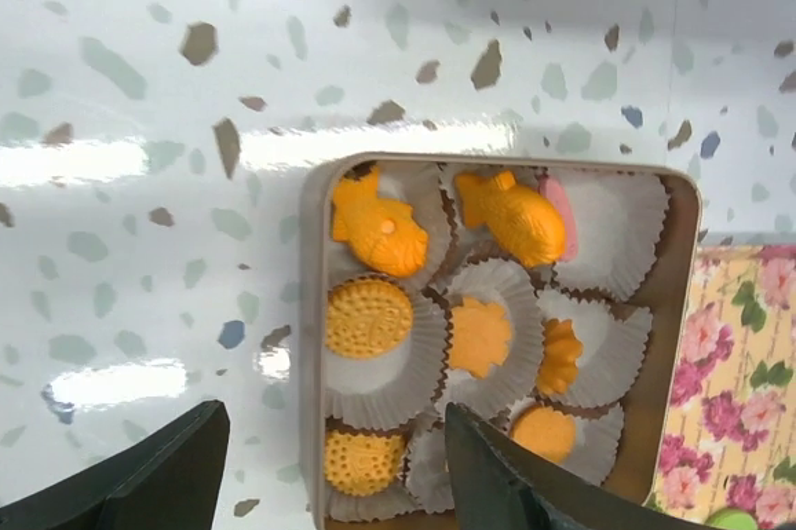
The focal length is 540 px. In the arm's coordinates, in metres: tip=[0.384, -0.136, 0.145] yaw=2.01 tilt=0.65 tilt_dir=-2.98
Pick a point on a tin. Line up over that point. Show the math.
Tin: pixel (316, 335)
Spot straight below the gripper: (290, 316)
Gap right in the picture ≈ 0.006 m
Gap up in the picture ≈ 0.003 m
Picture right, in the arm's axes = (cos(yaw), sin(yaw)) = (cos(2.01), sin(2.01)) = (-0.425, 0.905)
Picture up, in the arm's axes = (-sin(yaw), cos(yaw)) = (-0.905, -0.425)
Move = gap right × picture right + gap up × picture up = 0.006 × (-0.425, 0.905) + 0.003 × (-0.905, -0.425) = (-0.005, 0.004) m
Target = tip + move = (0.384, -0.136) + (-0.005, 0.004) = (0.379, -0.132) m
Distance to move = √((-0.005)² + 0.004²) = 0.006 m
Lined up before moving (within 0.02 m)? 0.006 < 0.02, so yes
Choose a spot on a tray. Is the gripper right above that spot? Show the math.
Tray: pixel (675, 320)
Spot straight below the gripper: (290, 316)
Gap right in the picture ≈ 0.186 m
Gap up in the picture ≈ 0.002 m
Picture right, in the arm's axes = (cos(yaw), sin(yaw)) = (cos(2.01), sin(2.01)) = (-0.425, 0.905)
Picture up, in the arm's axes = (-sin(yaw), cos(yaw)) = (-0.905, -0.425)
Move = gap right × picture right + gap up × picture up = 0.186 × (-0.425, 0.905) + 0.002 × (-0.905, -0.425) = (-0.081, 0.167) m
Target = tip + move = (0.384, -0.136) + (-0.081, 0.167) = (0.303, 0.031) m
Distance to move = √((-0.081)² + 0.167²) = 0.186 m
Lined up (within 0.02 m)? 0.186 ≥ 0.02, so no
